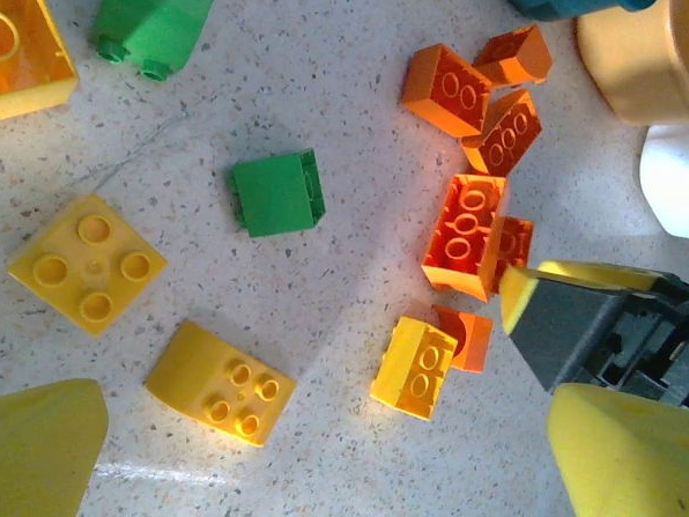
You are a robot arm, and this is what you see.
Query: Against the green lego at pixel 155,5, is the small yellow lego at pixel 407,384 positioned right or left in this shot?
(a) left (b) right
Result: (b)
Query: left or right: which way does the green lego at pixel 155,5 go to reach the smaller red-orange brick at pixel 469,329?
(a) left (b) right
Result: (b)
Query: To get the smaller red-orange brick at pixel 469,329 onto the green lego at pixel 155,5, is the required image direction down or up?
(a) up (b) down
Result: (a)
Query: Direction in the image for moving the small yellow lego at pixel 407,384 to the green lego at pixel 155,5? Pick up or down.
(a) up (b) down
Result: (a)
